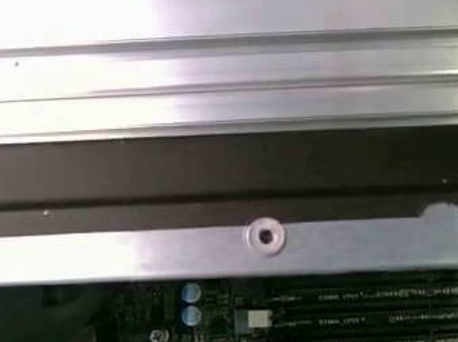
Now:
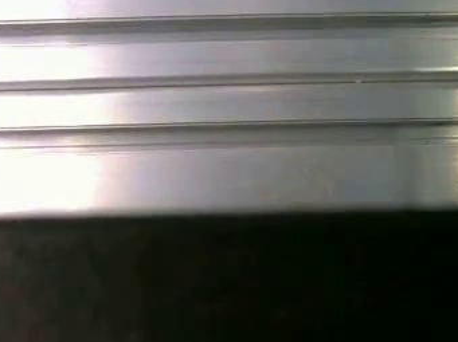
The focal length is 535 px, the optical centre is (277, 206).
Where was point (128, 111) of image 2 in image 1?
[339, 105]
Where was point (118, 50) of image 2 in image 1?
[332, 56]
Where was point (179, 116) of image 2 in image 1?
[380, 108]
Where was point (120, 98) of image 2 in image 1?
[333, 95]
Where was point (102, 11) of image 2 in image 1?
[319, 25]
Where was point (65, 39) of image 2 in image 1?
[289, 48]
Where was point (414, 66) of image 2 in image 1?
out of view
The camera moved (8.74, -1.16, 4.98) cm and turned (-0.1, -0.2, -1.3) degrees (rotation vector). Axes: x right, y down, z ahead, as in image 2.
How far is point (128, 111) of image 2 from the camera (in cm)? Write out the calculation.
In image 1: (339, 105)
Lens distortion: small
Corrected for the turn = (339, 105) rotated by (0.1, 0.2, 1.3) degrees = (343, 105)
Shift in x = 343 - 128 = 215 px
Pixels from centre = 343 - 277 = 66 px
Depth = (focal length * move right - pixels from centre * move ahead) / shift = (535 * 8.74 - 66 * 4.98) / 215 = (4675.9 - 328.68) / 215 = 4347.22 / 215 = 20.2 cm
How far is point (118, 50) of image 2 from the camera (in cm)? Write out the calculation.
In image 1: (332, 56)
Lens distortion: small
Corrected for the turn = (332, 56) rotated by (0.1, 0.2, 1.3) degrees = (337, 56)
Shift in x = 337 - 118 = 219 px
Pixels from centre = 337 - 277 = 60 px
Depth = (focal length * move right - pixels from centre * move ahead) / shift = (535 * 8.74 - 60 * 4.98) / 219 = (4675.9 - 298.8) / 219 = 4377.1 / 219 = 20.0 cm
